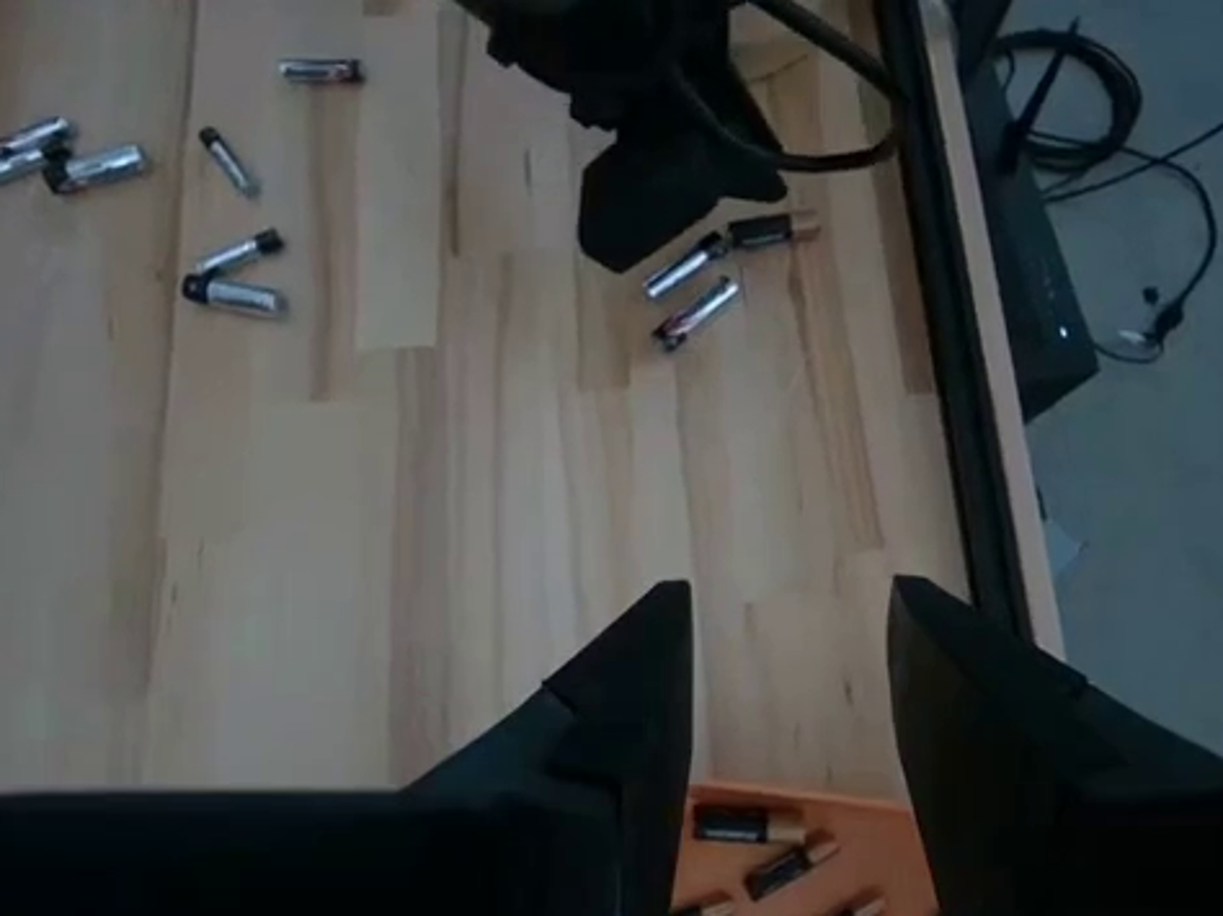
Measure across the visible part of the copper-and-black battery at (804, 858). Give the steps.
Real span ≈ 4.3 cm
Opposite edges: (746, 888), (836, 843)
Span in pixels = √((836 - 746)² + (888 - 843)²) = 101 px
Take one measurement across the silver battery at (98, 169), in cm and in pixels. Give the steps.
Real span ≈ 5.1 cm
Opposite edges: (48, 182), (146, 157)
Span in pixels = √((146 - 48)² + (182 - 157)²) = 101 px
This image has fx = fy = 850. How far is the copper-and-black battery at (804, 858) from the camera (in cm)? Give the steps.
Depth = focal length · real span / span in pixels = 850 · 4.3 / 101 = 36.2 cm
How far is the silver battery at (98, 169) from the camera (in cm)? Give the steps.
Depth = focal length · real span / span in pixels = 850 · 5.1 / 101 = 42.9 cm
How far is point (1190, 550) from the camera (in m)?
1.242
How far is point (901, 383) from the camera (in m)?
0.428
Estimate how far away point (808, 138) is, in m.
0.463
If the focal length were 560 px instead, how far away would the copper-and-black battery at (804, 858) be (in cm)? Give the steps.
Depth = focal length · real span / span in pixels = 560 · 4.3 / 101 = 23.8 cm
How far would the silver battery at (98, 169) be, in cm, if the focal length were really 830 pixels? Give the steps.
Depth = focal length · real span / span in pixels = 830 · 5.1 / 101 = 41.9 cm
